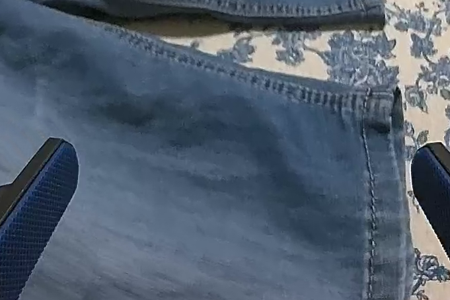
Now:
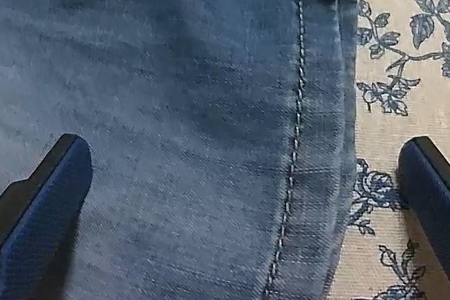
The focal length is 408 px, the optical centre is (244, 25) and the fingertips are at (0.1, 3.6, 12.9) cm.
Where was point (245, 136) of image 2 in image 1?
[335, 241]
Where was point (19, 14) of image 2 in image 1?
[128, 148]
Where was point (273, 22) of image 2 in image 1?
[347, 153]
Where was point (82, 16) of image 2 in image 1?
[191, 152]
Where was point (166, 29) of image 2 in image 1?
[267, 164]
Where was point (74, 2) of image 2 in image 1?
[182, 141]
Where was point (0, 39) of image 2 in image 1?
[111, 168]
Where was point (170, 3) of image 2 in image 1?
[267, 143]
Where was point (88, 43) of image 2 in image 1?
[201, 175]
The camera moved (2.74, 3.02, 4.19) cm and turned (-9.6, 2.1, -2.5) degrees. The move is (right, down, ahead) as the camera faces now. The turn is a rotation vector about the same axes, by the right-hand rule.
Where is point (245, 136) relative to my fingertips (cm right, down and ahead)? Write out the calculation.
Match in image 1: (335, 241)
Lens distortion: too large to triangulate
Depth by eye ≈ 11.4 cm
Right of the camera = (x - centre x) · depth / focal length = (245 - 244) · 11.4 / 408 = 0.0 cm
Down from the camera = (y - centre y) · depth / focal length = (136 - 25) · 11.4 / 408 = 3.1 cm
Offset = (right, down, depth) - fingertips = (0.0, 3.1, 11.4) - (0.1, 3.6, 12.9) = (-0.1, -0.5, -1.5) cm
Between the fingers? yes
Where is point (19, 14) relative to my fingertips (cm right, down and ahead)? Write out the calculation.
Match in image 1: (128, 148)
Lens distortion: too large to triangulate
Depth by eye ≈ 14.6 cm
Right of the camera ≈ -9.0 cm
Down from the camera ≈ -0.4 cm
Offset = (right, down, depth) - fingertips = (-9.0, -0.4, 14.6) - (0.1, 3.6, 12.9) = (-9.1, -4.0, 1.7) cm
Between the fingers? no
